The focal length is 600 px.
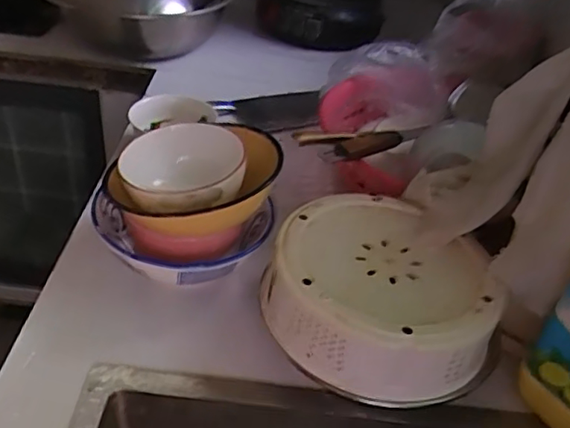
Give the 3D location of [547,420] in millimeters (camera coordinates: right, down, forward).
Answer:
(237, 186, 539)

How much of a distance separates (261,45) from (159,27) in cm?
23.7

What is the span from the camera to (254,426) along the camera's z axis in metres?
0.55

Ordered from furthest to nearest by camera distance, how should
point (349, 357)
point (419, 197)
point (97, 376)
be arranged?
point (419, 197)
point (97, 376)
point (349, 357)

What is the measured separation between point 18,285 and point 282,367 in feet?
3.42

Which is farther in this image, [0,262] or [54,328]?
[0,262]

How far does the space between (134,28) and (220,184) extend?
1.689 feet

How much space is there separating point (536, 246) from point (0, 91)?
0.96 metres

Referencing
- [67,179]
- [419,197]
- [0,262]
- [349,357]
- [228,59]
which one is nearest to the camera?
[349,357]

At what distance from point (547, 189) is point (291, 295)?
23.4 centimetres

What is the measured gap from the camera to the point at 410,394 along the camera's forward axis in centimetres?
49.7

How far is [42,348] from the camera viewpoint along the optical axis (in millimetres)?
545

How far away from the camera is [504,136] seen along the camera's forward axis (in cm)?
57.9

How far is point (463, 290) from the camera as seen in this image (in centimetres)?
53.2

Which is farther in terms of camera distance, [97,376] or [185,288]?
[185,288]

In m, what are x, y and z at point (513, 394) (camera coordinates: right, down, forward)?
(0.229, 0.180, 0.595)

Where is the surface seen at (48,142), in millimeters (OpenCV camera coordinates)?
(-462, -141, 1165)

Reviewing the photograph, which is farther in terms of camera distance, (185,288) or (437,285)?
(185,288)

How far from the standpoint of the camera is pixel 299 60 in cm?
115.5

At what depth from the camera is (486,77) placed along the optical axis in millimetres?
880

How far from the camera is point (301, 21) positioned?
119.2cm

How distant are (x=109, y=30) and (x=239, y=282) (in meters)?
0.55

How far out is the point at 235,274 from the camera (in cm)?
65.1
